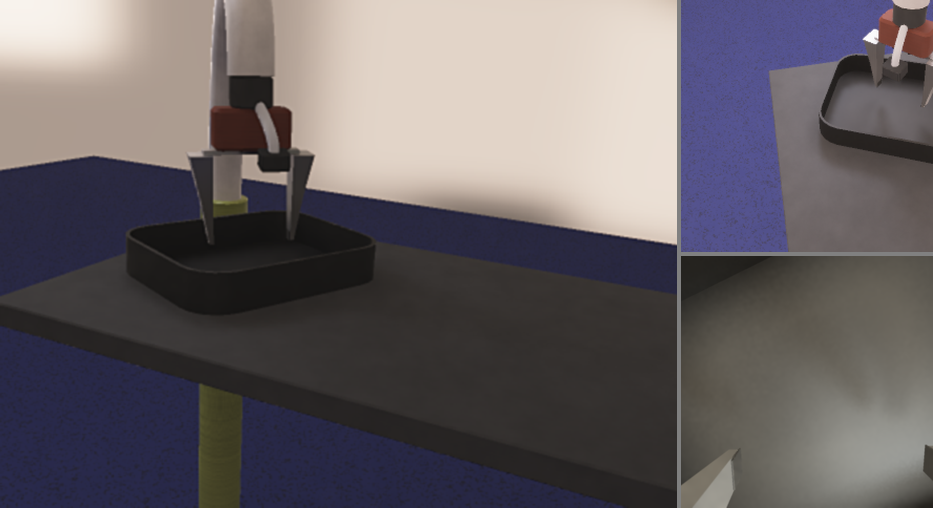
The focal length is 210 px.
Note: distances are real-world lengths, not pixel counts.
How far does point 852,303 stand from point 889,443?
0.11m

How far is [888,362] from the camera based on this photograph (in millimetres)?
149

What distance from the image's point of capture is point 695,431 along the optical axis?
0.16 metres

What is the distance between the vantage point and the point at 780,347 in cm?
14.8

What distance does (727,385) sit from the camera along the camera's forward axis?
153 mm

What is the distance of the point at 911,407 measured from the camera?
6.08 inches

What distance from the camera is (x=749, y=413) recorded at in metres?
0.16

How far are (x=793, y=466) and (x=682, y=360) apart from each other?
11.6 cm

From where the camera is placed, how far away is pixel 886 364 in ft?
0.49

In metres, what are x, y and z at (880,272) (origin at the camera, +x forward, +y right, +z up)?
(0.140, 0.049, 0.073)

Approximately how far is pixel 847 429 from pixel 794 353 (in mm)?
69

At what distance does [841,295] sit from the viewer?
0.14m

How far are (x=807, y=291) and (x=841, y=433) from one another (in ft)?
0.35

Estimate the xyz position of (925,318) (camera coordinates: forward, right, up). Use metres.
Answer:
(0.144, 0.082, 0.044)

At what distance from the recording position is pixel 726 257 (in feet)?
0.38

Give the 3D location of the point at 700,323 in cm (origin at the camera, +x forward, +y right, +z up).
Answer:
(14.6, -7.6, 4.2)
